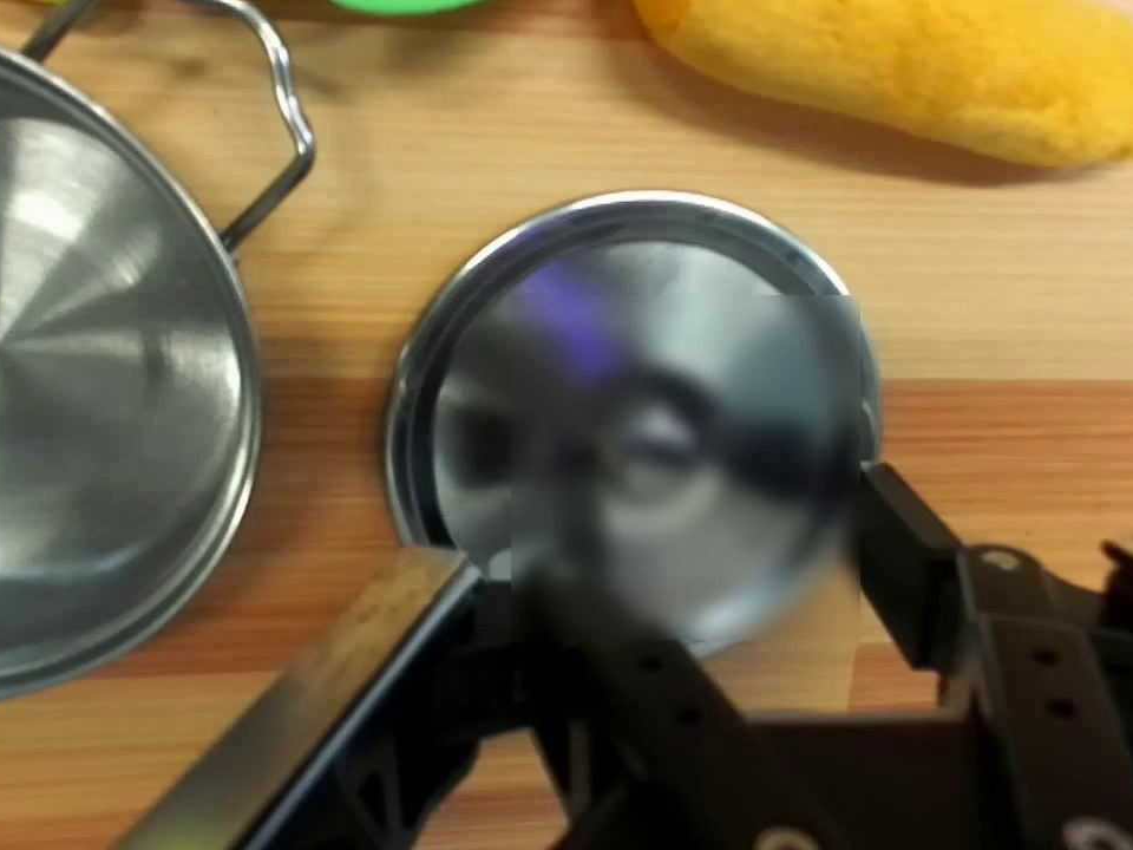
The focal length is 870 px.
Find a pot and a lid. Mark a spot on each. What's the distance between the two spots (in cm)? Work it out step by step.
Pot: pixel (14, 355), depth ≈ 14.5 cm
Lid: pixel (650, 342), depth ≈ 16.2 cm
Gap in the image plane ≈ 10.8 cm
Depth gap = 16.2 - 14.5 = 1.7 cm
Total distance = √(gap in the image plane² + depth gap²) = √(10.8² + 1.7²) = 10.9 cm
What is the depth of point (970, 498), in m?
0.188
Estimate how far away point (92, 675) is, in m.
0.172
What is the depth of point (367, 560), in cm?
17.3
